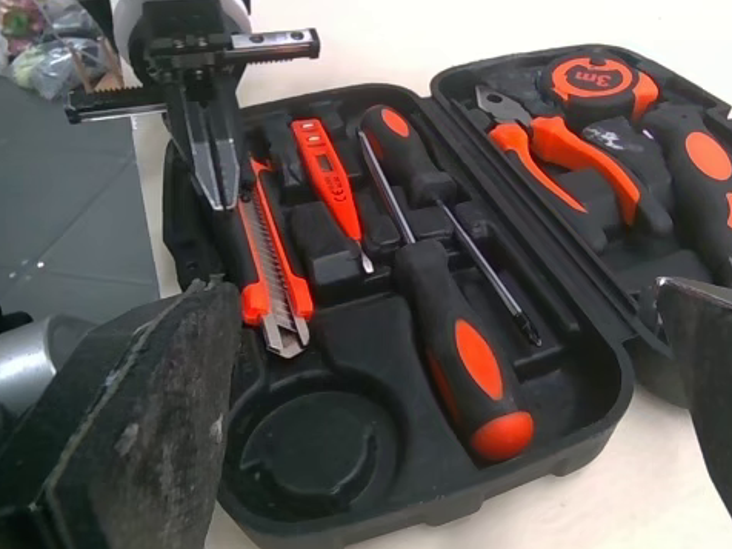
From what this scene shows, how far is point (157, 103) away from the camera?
0.948 feet

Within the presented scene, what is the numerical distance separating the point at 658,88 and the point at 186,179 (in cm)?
26.0

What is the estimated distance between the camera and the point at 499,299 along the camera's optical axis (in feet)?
0.771

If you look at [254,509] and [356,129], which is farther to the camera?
[356,129]

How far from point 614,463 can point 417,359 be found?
0.075 metres

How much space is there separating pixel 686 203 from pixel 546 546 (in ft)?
0.513

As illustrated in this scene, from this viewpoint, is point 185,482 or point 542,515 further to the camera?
point 542,515

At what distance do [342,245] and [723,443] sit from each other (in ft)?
0.634

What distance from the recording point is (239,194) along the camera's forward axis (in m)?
0.269

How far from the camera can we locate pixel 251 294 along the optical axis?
0.773 feet

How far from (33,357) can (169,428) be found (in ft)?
1.155

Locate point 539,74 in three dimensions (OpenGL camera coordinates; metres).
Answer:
(0.105, 0.121, -0.353)

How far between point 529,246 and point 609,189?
59mm

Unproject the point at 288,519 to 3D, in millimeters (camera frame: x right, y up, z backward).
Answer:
(-23, -73, -187)

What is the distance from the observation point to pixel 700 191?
0.251 metres

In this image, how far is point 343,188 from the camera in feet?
0.941

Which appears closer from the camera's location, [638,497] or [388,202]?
[638,497]

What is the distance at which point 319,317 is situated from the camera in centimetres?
23.3

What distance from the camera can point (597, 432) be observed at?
0.180m

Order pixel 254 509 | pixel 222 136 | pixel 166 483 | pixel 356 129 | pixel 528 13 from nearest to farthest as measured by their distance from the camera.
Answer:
1. pixel 166 483
2. pixel 254 509
3. pixel 222 136
4. pixel 356 129
5. pixel 528 13

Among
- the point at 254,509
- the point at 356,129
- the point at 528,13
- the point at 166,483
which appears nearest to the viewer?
the point at 166,483

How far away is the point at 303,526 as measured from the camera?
0.552 feet

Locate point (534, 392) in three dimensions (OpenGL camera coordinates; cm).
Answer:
(6.0, -4.2, -21.3)
